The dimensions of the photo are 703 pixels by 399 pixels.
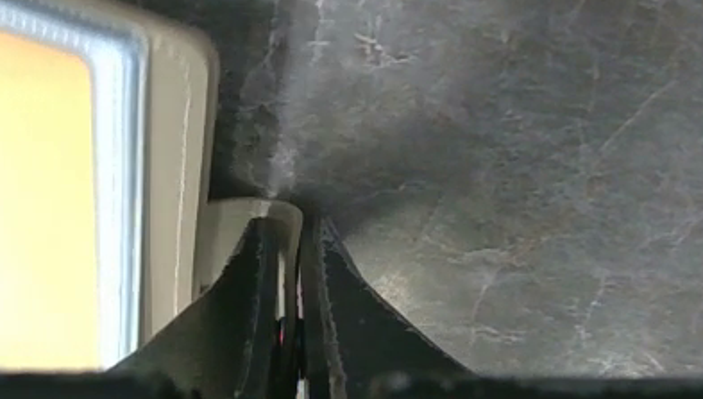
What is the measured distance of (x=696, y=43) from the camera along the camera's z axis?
0.119 metres

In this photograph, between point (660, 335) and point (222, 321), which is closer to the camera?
point (222, 321)

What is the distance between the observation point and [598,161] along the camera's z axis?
13.3cm

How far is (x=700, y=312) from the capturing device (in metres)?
0.146

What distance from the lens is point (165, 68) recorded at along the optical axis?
129 mm

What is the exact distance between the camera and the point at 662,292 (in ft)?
0.476

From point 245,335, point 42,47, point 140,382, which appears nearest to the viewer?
point 140,382

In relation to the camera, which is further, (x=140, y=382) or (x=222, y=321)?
(x=222, y=321)

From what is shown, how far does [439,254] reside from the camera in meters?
0.150

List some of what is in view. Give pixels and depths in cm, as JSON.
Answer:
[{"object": "orange-tan credit cards", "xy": [2, 178], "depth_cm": 14.4}]

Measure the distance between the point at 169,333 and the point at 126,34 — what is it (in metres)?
0.058

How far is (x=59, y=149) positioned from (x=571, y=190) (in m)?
0.091

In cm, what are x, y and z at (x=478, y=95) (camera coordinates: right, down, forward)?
(2.1, -1.8, 13.1)

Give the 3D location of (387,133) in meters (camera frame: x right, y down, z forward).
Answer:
(0.006, -0.012, 0.138)

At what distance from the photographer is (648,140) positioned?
5.09 inches

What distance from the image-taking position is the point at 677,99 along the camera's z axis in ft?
0.409

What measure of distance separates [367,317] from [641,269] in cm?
6.9

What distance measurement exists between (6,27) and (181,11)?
3.0 centimetres
